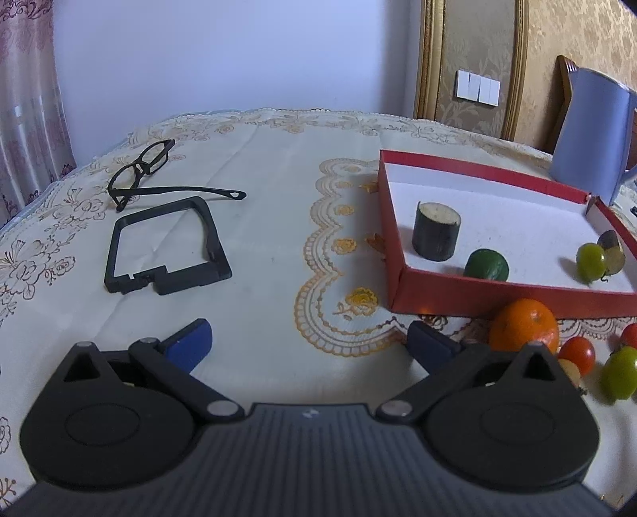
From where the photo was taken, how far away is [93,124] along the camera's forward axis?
76.2 centimetres

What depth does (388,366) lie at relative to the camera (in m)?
0.135

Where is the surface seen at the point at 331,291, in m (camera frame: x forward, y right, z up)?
(0.178, 0.013, -0.024)

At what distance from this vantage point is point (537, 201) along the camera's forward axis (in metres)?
0.274

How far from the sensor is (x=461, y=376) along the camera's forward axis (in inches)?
2.72

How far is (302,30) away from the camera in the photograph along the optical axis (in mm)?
684

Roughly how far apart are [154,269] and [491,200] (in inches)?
12.64

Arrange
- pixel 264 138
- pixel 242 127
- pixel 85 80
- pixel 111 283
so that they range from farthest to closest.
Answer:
pixel 85 80, pixel 242 127, pixel 264 138, pixel 111 283

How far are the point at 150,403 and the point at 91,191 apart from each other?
1.190ft

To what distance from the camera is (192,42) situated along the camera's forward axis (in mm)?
671

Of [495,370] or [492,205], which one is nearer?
[495,370]

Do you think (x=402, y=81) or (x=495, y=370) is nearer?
(x=495, y=370)

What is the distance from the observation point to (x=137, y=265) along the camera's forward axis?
0.628 ft

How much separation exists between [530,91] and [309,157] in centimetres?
99.2

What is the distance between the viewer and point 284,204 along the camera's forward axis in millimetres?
260

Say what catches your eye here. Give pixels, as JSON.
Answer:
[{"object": "green grape", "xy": [590, 257]}, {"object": "red box", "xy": [400, 223]}, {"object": "blue kettle", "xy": [589, 131]}, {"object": "green fruit", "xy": [619, 372]}]

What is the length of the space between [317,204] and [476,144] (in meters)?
0.403

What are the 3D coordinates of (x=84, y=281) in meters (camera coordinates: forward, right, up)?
(0.174, -0.169, -0.022)
